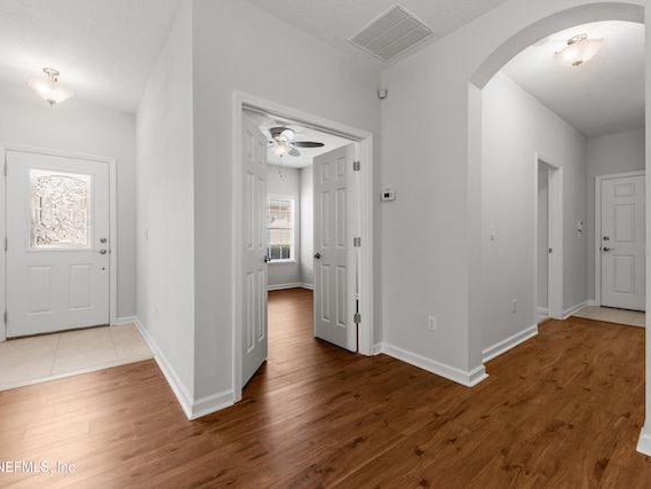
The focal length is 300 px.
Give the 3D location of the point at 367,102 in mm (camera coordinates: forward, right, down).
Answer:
(3004, 416, -1411)

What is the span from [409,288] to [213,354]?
181 centimetres

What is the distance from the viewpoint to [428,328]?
2.72 metres

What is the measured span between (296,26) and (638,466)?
3.53 metres

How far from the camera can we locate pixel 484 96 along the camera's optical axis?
9.93 feet

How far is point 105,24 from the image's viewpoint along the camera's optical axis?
2373 millimetres

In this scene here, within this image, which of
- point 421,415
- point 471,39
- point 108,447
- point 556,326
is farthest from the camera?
point 556,326

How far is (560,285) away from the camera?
4393 millimetres

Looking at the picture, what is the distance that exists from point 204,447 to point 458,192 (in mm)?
2496

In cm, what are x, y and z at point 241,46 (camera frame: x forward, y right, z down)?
(214, -60, -142)

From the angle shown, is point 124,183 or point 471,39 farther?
point 124,183

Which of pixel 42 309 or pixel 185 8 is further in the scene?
pixel 42 309

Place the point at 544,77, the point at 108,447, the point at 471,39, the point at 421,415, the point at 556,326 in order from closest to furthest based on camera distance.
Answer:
the point at 108,447 → the point at 421,415 → the point at 471,39 → the point at 544,77 → the point at 556,326

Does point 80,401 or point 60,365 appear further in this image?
point 60,365

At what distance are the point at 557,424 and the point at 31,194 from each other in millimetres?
5510

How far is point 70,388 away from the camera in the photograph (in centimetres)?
226

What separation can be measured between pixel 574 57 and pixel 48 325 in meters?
6.20

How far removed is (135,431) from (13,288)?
3044 mm

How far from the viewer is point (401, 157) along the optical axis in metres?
2.94

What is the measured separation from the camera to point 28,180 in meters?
3.45

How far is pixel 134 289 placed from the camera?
4149mm

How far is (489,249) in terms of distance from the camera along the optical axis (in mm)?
2997

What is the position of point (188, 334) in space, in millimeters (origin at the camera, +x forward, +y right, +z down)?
(2014, -937, 615)
